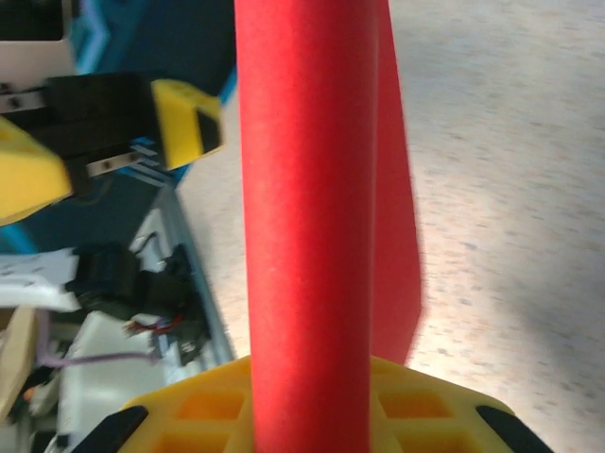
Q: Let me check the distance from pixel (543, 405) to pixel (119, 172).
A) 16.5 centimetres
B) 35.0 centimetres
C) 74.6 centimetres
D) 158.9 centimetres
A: C
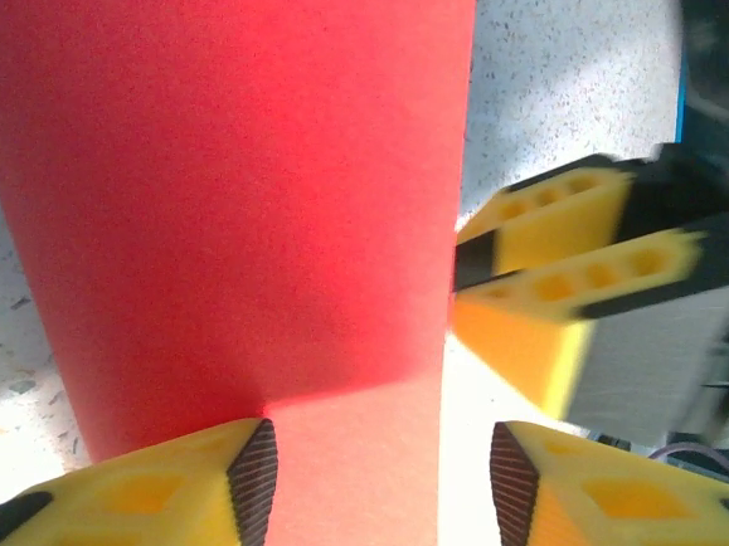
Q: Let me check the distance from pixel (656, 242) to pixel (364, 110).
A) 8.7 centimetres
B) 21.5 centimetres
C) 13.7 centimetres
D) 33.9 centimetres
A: A
